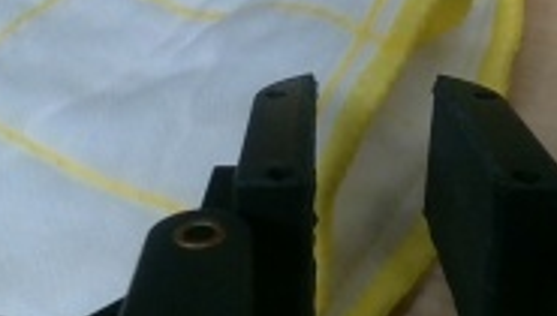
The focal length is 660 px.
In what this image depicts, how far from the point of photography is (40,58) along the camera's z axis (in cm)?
16.3

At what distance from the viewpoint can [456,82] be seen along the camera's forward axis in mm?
95

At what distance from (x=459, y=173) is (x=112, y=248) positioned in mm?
70

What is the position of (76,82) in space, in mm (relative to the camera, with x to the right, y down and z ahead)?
(-47, -18, 155)

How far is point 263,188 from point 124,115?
0.075 m

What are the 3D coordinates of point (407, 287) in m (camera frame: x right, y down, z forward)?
(0.021, 0.021, 0.107)

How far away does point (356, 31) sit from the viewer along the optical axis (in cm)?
11.9

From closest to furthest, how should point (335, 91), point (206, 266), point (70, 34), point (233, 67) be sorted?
point (206, 266), point (335, 91), point (233, 67), point (70, 34)

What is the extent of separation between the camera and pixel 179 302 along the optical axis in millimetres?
62

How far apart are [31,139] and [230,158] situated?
1.96 inches

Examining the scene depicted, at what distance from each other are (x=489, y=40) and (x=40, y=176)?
0.097 meters

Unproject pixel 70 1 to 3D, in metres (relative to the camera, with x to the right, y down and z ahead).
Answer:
(-0.054, -0.041, 0.171)

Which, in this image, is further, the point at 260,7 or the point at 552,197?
the point at 260,7

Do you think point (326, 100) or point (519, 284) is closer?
point (519, 284)

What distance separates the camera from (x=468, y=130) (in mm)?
82

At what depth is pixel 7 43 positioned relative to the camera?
0.167 metres

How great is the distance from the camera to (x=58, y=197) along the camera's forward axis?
13.3 cm

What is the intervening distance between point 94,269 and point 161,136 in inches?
1.11

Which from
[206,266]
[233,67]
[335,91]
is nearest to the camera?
[206,266]

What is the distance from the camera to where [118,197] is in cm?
13.1

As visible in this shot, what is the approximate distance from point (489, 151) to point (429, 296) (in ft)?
0.126

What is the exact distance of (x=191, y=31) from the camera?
156 millimetres

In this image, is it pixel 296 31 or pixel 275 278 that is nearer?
pixel 275 278
